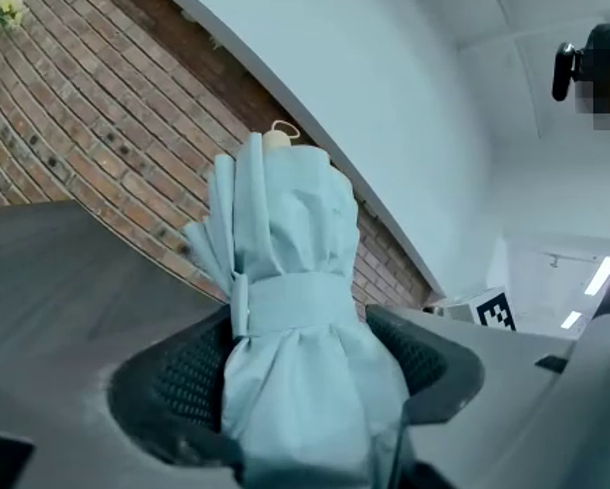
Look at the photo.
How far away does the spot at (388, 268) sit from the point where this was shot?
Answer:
roughly 1.155 metres
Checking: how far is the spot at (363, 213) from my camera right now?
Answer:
roughly 0.973 metres
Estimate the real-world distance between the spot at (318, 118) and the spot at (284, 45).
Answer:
roughly 0.270 metres
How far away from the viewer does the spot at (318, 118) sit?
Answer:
roughly 0.609 metres
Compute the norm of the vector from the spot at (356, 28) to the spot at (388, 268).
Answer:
roughly 1.190 metres
